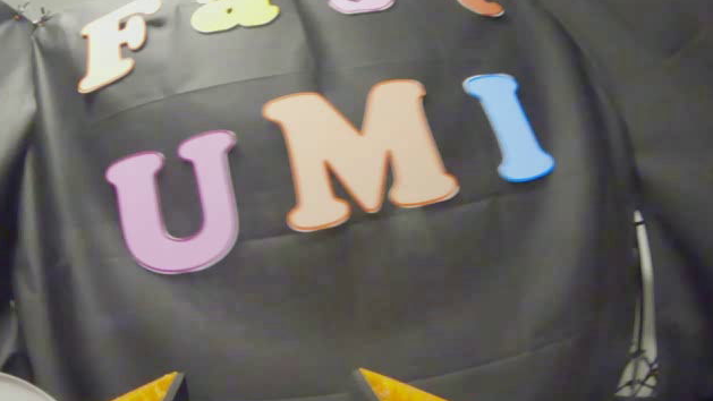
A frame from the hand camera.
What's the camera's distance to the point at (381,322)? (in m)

0.614 m

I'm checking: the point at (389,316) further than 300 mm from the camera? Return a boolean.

true

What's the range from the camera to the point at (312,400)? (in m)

0.550 m

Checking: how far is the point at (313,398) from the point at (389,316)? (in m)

0.215 m

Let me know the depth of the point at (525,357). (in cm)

61.9 cm

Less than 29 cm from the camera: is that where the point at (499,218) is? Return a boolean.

false

